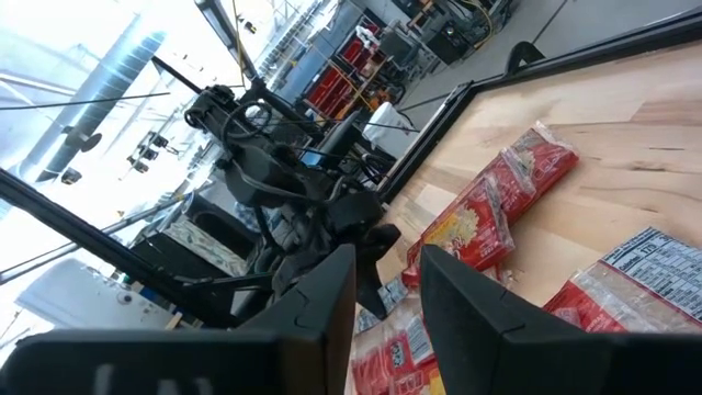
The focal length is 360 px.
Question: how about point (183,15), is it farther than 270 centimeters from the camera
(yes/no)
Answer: Yes

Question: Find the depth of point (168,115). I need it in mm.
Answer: 4487 millimeters

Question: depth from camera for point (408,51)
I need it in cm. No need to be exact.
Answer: 476 centimeters

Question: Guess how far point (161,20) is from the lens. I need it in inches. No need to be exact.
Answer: 156 inches

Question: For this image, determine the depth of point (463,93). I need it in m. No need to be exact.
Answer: 0.89 meters

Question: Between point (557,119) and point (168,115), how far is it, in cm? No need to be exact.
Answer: 488 centimeters

